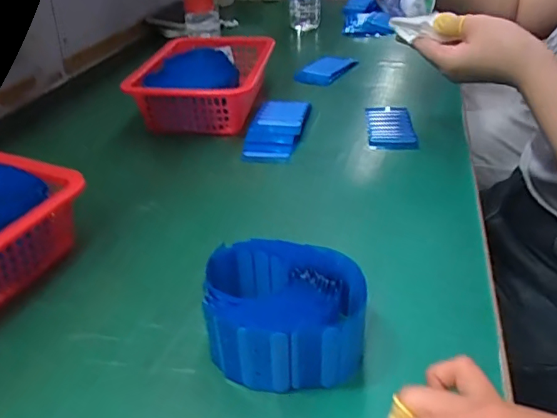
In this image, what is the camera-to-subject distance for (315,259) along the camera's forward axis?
1.036ft

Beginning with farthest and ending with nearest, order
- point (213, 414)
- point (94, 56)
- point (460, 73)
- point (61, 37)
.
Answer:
point (94, 56)
point (61, 37)
point (460, 73)
point (213, 414)

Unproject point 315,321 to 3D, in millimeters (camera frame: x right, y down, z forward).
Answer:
(20, 62, 269)

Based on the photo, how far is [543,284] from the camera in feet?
1.903

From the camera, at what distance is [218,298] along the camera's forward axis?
0.288 metres

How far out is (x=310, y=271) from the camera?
305 mm

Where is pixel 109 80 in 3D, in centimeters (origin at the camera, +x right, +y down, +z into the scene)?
(-33.0, -25.1, 95.5)

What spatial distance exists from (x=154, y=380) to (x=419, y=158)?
0.375m

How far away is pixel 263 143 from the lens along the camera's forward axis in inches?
22.05

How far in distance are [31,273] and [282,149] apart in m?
0.288

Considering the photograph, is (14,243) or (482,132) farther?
(482,132)

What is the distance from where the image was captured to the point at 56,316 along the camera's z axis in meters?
0.355

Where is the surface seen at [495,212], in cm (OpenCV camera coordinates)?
(30.1, 0.5, 67.9)

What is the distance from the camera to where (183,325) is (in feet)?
1.118

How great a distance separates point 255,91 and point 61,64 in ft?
1.149

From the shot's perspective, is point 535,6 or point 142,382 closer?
point 142,382

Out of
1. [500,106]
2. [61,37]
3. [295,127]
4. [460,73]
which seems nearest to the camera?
[460,73]

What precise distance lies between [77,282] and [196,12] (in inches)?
28.53

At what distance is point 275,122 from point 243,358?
352mm

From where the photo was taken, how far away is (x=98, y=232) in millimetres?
438

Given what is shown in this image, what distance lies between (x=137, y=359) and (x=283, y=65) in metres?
0.815

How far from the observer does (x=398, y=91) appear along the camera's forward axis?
70.6 centimetres

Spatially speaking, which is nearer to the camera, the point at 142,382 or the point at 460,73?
the point at 142,382
